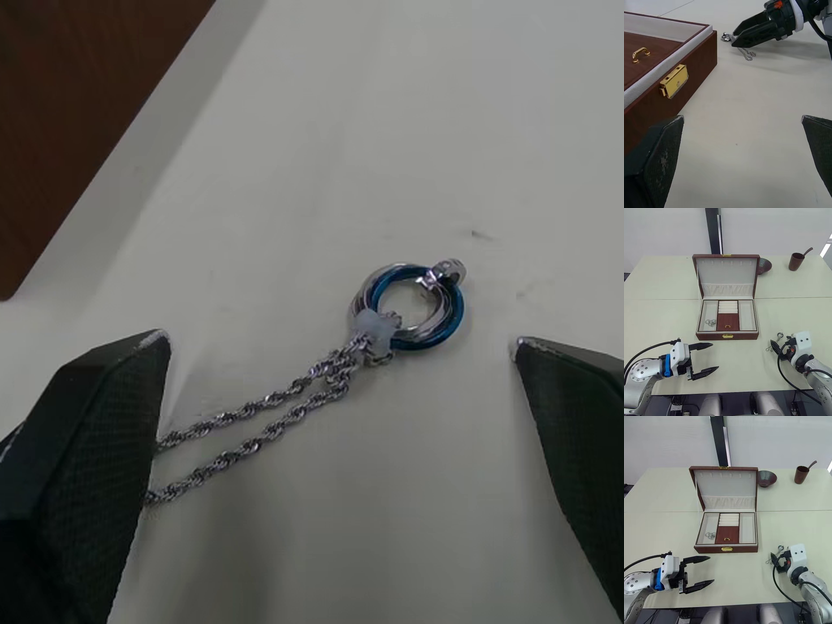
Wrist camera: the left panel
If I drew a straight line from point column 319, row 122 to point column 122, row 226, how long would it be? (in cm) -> 6.5cm
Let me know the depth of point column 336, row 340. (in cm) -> 11.1cm
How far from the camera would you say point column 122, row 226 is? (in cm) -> 13.6cm
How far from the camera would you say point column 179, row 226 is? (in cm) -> 13.4cm
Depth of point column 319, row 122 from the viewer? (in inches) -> 6.0in
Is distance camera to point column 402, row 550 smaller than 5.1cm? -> no
